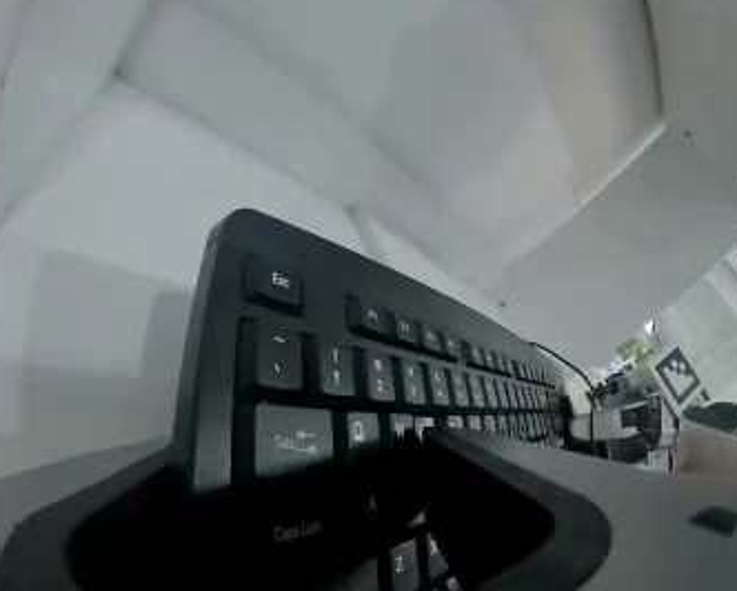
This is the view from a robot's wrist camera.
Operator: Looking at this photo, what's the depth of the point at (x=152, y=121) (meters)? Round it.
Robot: The depth is 0.20 meters.
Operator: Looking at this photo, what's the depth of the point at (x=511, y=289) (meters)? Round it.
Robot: The depth is 0.65 meters.
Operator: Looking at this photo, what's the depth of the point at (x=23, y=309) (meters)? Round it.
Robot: The depth is 0.08 meters.
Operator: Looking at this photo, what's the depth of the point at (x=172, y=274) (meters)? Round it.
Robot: The depth is 0.14 meters.
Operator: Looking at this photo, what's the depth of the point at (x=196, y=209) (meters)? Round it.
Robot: The depth is 0.18 meters.
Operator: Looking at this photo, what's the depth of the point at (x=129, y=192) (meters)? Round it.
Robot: The depth is 0.15 meters.
